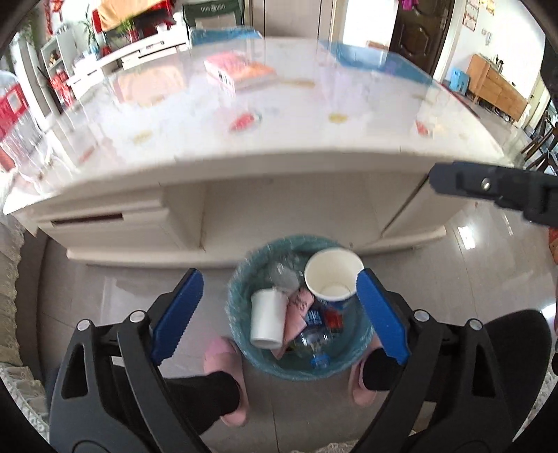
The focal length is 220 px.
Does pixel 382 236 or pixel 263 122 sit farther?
pixel 382 236

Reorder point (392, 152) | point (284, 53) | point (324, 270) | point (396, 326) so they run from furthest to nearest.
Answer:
point (284, 53)
point (324, 270)
point (392, 152)
point (396, 326)

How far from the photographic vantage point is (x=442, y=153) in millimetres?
255

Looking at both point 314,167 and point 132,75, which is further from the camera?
point 132,75

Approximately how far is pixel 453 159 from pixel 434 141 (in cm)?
4.5

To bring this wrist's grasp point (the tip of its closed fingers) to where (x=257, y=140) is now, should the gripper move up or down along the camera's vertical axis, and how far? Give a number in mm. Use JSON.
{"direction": "up", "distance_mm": 125}

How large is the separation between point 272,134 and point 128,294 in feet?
2.20

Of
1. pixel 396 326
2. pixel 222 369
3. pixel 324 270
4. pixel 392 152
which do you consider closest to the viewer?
pixel 396 326

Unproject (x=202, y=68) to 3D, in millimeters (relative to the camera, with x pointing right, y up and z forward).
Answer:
(-189, 361, 405)

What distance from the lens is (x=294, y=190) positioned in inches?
25.63

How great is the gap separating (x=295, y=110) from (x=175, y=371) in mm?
695

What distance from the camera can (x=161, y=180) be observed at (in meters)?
0.25

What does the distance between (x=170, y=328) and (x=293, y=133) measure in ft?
0.80

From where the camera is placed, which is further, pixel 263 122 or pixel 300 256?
pixel 300 256

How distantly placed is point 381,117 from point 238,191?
1.519 ft

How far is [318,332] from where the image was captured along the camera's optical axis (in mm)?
314

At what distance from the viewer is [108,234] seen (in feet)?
1.38

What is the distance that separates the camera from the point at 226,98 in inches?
12.02

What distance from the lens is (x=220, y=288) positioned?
587 millimetres

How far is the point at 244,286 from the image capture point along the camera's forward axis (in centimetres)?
35.0

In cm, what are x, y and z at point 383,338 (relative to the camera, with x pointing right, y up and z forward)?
(4.3, -5.1, 7.2)

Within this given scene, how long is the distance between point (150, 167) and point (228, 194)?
409 millimetres

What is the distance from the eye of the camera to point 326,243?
372 millimetres

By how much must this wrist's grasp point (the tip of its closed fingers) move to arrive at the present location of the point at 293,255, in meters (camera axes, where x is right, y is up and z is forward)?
(0.024, -0.036, 0.257)

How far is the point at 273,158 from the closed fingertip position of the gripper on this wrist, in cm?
15.2

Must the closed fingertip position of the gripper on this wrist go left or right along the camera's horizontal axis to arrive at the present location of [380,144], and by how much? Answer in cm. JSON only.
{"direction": "right", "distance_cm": 13.2}

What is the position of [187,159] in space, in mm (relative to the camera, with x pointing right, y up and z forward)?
(-109, 68, 230)
